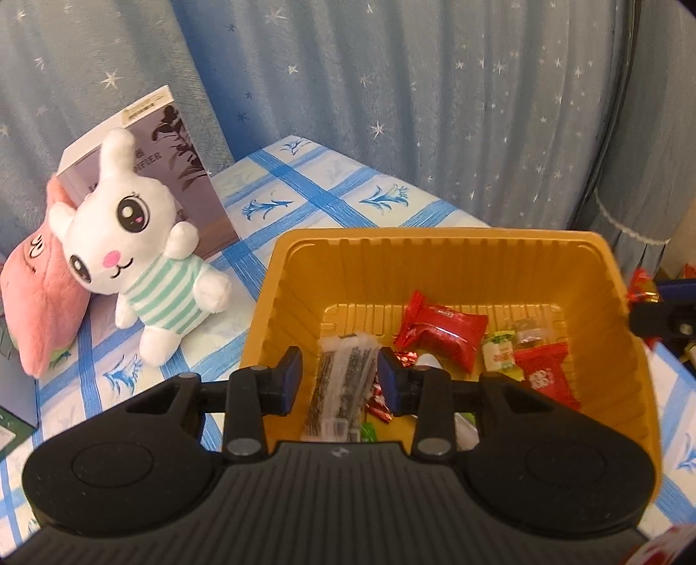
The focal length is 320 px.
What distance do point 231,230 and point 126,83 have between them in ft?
0.897

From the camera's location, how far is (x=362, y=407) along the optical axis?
204 millimetres

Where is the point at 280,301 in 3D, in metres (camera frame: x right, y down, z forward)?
(-0.042, 0.018, 0.225)

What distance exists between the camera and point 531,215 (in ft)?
3.408

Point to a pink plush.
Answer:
(39, 296)

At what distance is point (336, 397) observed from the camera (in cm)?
20.4

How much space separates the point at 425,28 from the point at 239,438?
603 millimetres

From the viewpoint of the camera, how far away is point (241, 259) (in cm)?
34.7

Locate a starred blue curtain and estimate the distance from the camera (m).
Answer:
(435, 108), 0.544 m

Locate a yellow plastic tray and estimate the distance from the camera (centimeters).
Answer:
(435,237), 23.1 centimeters

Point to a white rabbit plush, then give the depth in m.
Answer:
(130, 243), 0.214 m

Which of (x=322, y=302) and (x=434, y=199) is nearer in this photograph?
(x=322, y=302)

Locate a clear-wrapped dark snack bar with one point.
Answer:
(343, 383)

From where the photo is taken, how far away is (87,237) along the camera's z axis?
203mm

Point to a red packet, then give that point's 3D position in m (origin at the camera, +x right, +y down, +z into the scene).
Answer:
[443,334], at (0.073, 0.042, 0.220)

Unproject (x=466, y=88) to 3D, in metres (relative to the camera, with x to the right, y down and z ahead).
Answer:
(0.284, -0.419, 0.605)

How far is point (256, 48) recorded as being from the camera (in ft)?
1.365

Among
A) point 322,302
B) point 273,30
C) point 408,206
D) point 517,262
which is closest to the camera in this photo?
point 517,262

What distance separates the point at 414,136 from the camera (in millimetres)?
596

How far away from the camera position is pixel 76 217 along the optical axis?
205mm

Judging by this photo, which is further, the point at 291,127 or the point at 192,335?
the point at 291,127

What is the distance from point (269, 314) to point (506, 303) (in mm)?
197

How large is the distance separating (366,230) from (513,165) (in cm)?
86.6
